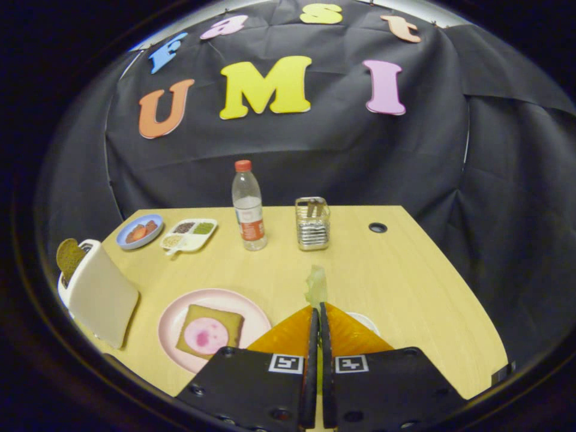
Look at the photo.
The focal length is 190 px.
<question>How far does the spot at (308,362) lie from the point of view of this shot, in cm?</question>
<answer>6.2 centimeters</answer>
<question>Let me know the depth of the white divided tray located at (188,234). Answer in cm.</question>
<answer>51.7 centimeters</answer>
<question>Depth estimate for the table located at (411,281), please. Answer in cm.</question>
<answer>30.9 centimeters</answer>
<question>Which is closer to where the photo was taken from, the spot at (429,167) or the spot at (192,291)?</question>
<answer>the spot at (192,291)</answer>
<question>Guess how far the spot at (455,216) is from the lens. Answer in cm.</question>
<answer>64.6 centimeters</answer>
<question>Does the spot at (252,234) lie farther from the camera than the spot at (284,331)? Write 1 for yes and 0 for no.</question>
<answer>1</answer>
<question>140 centimeters — is the spot at (291,105) closer than that to the camera? Write 1 for yes and 0 for no.</question>
<answer>1</answer>
